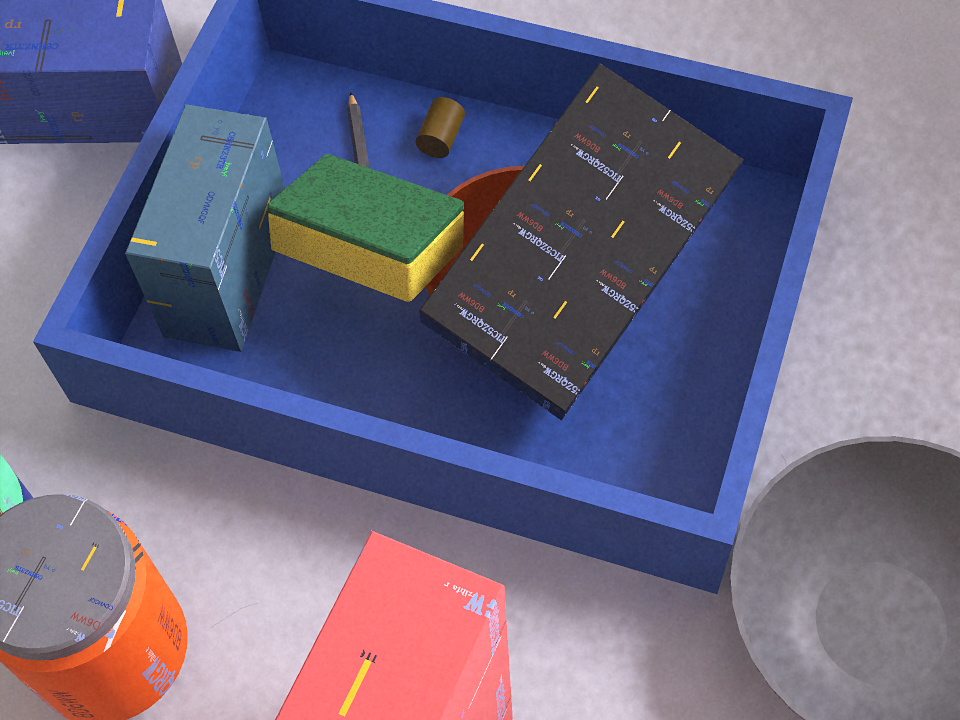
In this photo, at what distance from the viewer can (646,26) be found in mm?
1019

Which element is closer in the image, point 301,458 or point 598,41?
point 301,458

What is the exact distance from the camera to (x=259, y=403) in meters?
0.81

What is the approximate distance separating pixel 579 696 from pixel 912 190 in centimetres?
39.4

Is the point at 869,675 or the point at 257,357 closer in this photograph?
the point at 869,675

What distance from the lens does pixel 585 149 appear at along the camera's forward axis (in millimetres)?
837

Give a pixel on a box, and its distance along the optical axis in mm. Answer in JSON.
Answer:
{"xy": [208, 228], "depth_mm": 833}

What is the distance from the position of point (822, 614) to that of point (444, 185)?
0.36 metres

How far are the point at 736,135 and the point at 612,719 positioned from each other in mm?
374

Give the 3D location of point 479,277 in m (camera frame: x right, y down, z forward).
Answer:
(0.000, -0.046, 0.824)

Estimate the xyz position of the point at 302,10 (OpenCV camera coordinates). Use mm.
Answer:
(-116, -228, 969)

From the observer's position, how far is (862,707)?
78.3cm

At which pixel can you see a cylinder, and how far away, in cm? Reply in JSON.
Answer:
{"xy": [440, 127], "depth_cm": 95.2}

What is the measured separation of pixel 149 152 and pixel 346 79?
169 mm

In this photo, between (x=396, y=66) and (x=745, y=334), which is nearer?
(x=745, y=334)

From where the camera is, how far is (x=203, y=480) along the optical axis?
868mm

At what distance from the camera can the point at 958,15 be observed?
1014mm

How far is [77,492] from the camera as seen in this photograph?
2.847ft

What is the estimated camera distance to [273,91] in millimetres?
1000
